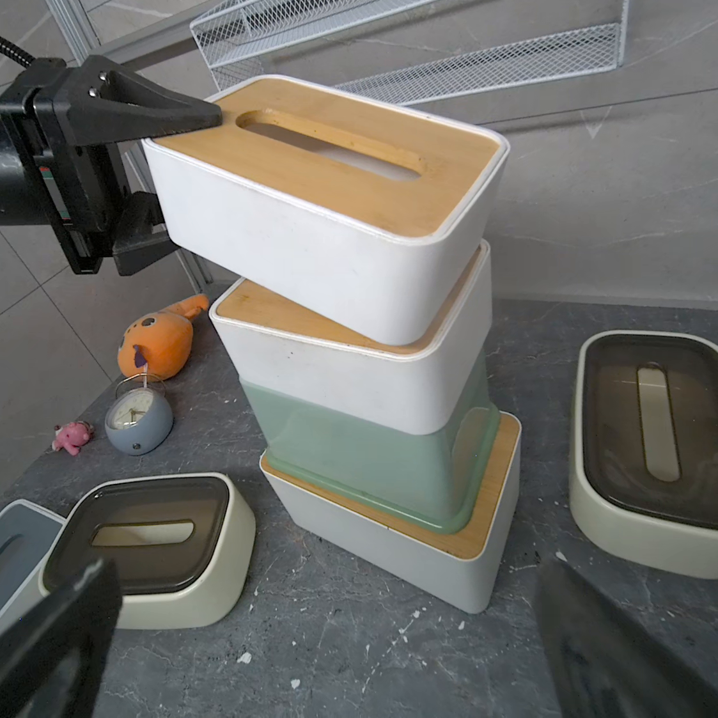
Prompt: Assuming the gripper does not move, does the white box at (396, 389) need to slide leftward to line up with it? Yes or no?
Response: yes

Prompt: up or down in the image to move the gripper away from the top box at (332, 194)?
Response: down

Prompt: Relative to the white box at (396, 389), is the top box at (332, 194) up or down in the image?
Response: up

